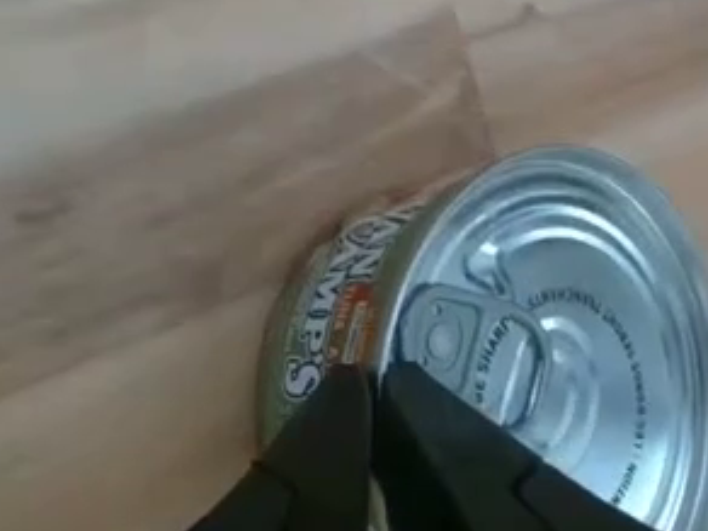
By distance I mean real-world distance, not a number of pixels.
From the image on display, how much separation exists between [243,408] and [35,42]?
66 millimetres

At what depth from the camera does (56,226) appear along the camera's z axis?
0.113m

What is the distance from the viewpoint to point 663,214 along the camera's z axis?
0.145m

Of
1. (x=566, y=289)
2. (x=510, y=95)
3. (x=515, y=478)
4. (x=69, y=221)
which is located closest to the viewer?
(x=515, y=478)

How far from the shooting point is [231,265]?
0.130 metres

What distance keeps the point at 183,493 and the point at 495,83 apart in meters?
0.103

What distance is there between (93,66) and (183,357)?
0.047m

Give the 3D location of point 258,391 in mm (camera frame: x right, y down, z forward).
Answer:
(-16, 21, 132)

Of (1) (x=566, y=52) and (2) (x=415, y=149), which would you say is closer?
(2) (x=415, y=149)

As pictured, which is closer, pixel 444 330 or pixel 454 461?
pixel 454 461

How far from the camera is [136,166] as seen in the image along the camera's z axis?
121 mm

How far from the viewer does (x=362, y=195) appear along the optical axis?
0.478 feet

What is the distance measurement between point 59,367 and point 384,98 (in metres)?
0.077

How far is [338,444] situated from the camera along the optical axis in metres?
0.079

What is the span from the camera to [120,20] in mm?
120

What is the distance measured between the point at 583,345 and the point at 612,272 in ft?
0.047

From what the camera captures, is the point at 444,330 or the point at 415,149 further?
the point at 415,149

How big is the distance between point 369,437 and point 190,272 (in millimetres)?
54

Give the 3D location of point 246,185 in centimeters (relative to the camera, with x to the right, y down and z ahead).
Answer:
(-1.8, -1.3, 13.2)

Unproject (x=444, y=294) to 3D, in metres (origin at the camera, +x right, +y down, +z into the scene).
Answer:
(0.013, 0.004, 0.120)

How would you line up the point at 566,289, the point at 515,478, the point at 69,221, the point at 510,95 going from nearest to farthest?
the point at 515,478 < the point at 69,221 < the point at 566,289 < the point at 510,95

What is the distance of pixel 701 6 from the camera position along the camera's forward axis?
212 mm

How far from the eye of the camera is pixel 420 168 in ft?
0.505
